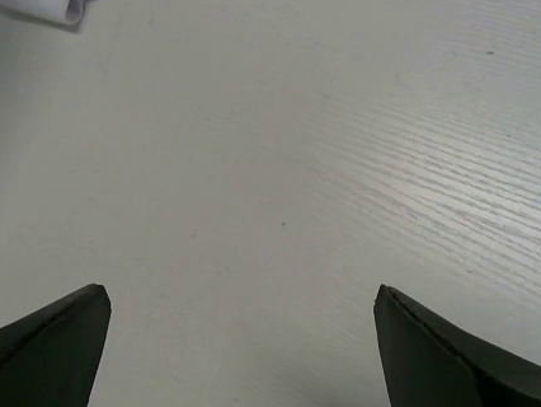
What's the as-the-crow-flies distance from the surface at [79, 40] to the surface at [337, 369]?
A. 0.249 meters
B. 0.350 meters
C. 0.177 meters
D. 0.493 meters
B
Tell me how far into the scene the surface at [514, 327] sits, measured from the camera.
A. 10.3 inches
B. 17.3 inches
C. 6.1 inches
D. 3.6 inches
A
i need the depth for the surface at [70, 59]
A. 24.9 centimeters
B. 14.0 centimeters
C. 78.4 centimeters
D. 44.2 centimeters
D
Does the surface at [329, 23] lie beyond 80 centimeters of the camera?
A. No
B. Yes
A
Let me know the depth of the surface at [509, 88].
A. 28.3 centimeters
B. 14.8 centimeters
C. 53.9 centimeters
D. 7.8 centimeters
A
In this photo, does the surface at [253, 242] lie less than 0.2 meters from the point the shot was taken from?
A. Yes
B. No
B
